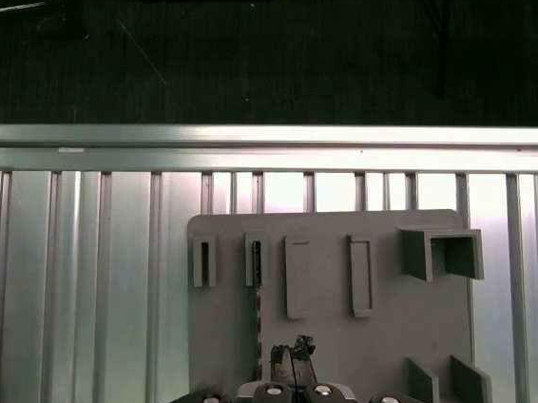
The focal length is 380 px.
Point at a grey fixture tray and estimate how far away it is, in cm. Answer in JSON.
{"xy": [372, 283], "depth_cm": 26.7}
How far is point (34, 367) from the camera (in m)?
0.281
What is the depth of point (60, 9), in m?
1.103
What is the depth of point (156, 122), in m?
1.068
